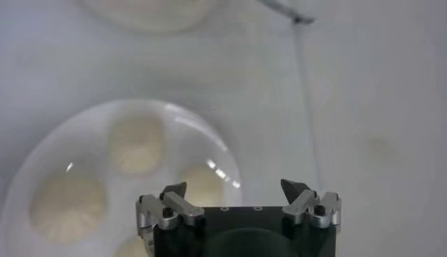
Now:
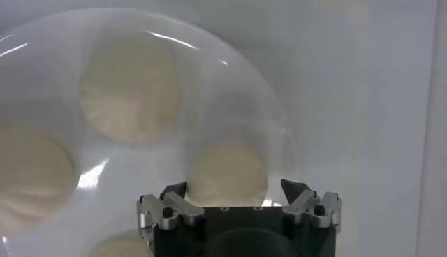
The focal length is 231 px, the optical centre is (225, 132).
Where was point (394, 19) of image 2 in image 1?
[278, 82]
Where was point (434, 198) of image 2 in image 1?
[325, 183]
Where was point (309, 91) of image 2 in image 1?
[238, 129]
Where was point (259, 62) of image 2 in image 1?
[206, 117]
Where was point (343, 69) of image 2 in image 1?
[255, 114]
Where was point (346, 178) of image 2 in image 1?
[270, 178]
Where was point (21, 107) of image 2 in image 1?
[72, 161]
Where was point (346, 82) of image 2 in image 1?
[258, 121]
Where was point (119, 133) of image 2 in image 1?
[129, 169]
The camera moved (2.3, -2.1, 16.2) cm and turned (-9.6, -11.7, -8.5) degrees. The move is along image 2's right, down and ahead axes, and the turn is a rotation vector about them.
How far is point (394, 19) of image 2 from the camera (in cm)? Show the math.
Same point in image 1: (278, 82)
Lens distortion: small
Without the rotation = (278, 82) rotated by (9.6, 11.7, 8.5) degrees = (346, 47)
Parallax in x = 346 - 394 = -48 px
Pixels from centre = 346 - 225 = 121 px
Depth = (focal length × move right - pixels from centre × move ahead) / parallax = (231 × 2.3 - 121 × 16.2) / (-48) = (531.3 - 1960.2) / (-48) = -1428.9 / (-48) = 29.8 cm
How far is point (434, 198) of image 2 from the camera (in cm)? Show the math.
Same point in image 1: (325, 183)
Lens distortion: small
Without the rotation = (325, 183) rotated by (9.6, 11.7, 8.5) degrees = (376, 166)
Parallax in x = 376 - 434 = -58 px
Pixels from centre = 376 - 225 = 151 px
Depth = (focal length × move right - pixels from centre × move ahead) / parallax = (231 × 2.3 - 151 × 16.2) / (-58) = (531.3 - 2446.2) / (-58) = -1914.9 / (-58) = 33.0 cm
